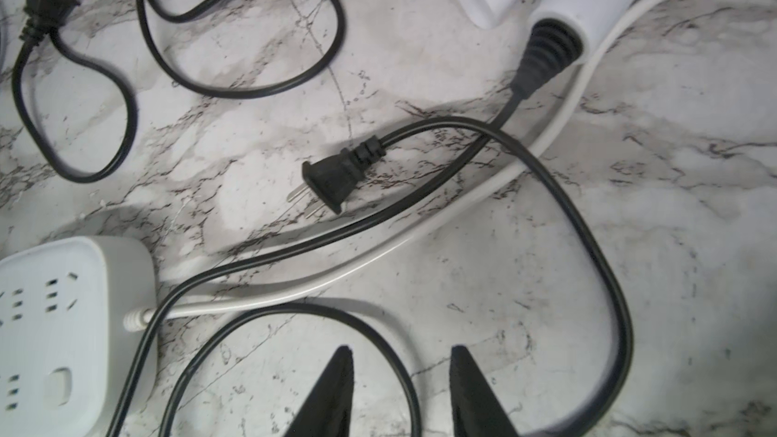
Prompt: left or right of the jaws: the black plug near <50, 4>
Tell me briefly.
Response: My answer: left.

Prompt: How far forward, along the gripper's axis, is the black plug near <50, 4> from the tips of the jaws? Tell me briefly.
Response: Close to 20.8 cm.

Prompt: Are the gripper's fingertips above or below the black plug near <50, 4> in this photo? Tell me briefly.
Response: The gripper's fingertips appear below the black plug near <50, 4> in the photo.

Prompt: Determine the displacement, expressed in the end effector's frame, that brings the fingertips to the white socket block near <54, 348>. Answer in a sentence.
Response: Move the gripper 18.3 cm to the left, 5.3 cm down and 4.7 cm forward.

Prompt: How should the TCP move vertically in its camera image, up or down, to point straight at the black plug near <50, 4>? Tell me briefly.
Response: Up from the camera's view.

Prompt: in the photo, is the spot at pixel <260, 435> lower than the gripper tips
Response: Yes.

